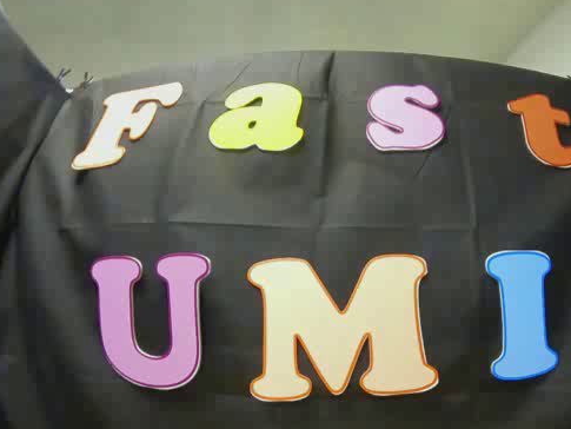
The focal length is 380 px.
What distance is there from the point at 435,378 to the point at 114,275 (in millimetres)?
709

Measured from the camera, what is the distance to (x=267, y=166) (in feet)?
2.739

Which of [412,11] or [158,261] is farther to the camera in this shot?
[412,11]

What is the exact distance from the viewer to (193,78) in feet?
3.293

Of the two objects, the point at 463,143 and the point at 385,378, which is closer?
the point at 385,378

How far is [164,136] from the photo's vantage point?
0.914m

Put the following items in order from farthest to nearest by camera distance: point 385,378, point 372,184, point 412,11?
1. point 412,11
2. point 372,184
3. point 385,378

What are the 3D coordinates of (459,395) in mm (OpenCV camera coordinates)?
(323, 390, 584)

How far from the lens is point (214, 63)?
1.024 m

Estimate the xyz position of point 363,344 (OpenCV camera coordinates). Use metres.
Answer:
(0.139, 0.274, 0.649)

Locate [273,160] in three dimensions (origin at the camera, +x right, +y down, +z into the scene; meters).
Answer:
(-0.030, -0.136, 0.839)

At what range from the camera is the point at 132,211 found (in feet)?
2.740

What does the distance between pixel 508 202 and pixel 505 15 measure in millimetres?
2012

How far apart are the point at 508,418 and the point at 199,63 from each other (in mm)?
1300

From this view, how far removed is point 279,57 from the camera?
1000mm

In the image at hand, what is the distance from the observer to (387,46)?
226.1cm

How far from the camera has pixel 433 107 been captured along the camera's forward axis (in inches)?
34.38

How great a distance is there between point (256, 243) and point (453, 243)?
0.407 metres

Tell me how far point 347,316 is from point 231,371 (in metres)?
0.257

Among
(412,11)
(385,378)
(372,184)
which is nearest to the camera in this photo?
(385,378)

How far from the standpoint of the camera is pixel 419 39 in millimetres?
2177

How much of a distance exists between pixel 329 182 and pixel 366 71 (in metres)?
0.404
